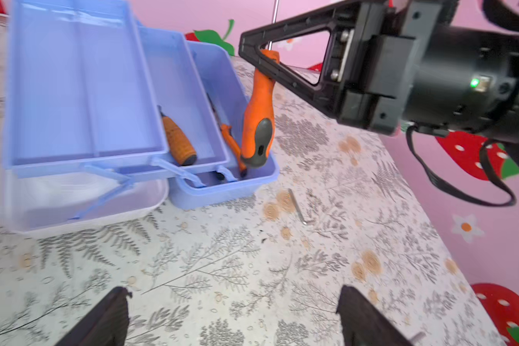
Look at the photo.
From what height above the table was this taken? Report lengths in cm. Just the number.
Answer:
34.8
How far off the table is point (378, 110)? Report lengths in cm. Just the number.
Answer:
28.5
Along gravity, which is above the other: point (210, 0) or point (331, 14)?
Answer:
point (331, 14)
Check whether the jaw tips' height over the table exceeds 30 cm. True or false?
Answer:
False.
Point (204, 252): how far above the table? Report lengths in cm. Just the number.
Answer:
0.0
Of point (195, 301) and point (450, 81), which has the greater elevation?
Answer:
point (450, 81)
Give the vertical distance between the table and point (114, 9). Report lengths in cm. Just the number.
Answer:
12.1
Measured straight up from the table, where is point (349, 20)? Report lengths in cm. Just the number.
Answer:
29.8
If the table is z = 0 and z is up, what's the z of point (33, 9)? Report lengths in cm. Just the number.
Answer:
11.3
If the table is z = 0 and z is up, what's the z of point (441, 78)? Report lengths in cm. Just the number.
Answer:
30.5
